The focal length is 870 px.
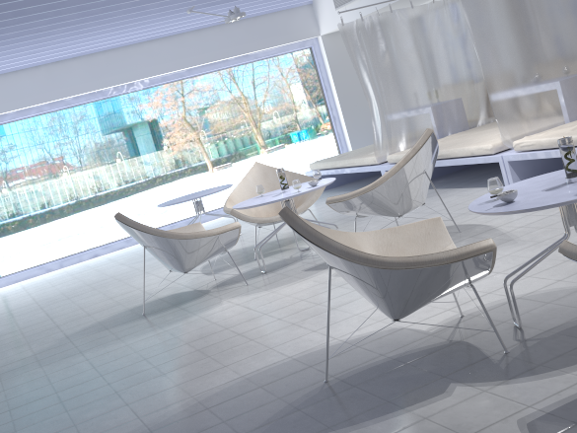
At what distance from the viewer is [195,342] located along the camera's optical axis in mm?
5074

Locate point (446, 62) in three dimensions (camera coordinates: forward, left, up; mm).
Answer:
(9506, -1740, 1696)

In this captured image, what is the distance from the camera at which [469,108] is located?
9.63m

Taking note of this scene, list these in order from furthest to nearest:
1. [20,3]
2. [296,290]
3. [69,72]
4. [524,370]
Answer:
1. [69,72]
2. [20,3]
3. [296,290]
4. [524,370]

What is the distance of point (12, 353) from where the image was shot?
20.8 feet

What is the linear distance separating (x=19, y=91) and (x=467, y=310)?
7.91 meters

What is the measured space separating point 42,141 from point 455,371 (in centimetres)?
1010

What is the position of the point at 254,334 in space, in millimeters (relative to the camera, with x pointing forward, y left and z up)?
(4856, 182, -648)

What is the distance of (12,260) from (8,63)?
3.45 meters

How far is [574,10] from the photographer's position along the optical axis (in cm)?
744

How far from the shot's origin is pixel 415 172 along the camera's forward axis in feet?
19.7

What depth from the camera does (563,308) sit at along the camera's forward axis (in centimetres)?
374

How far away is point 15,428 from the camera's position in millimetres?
4392

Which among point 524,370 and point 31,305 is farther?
point 31,305

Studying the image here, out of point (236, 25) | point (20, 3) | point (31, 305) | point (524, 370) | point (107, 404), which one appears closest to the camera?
point (524, 370)

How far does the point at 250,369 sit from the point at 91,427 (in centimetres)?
76

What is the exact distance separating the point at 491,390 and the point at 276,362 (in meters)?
1.36

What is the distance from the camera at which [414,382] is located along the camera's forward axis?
339 centimetres

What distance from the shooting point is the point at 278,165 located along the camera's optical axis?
13709 mm

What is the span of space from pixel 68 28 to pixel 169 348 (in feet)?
15.5

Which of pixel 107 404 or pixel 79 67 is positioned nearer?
pixel 107 404

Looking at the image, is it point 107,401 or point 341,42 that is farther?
point 341,42

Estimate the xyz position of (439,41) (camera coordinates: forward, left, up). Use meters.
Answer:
(9.49, -1.66, 1.92)
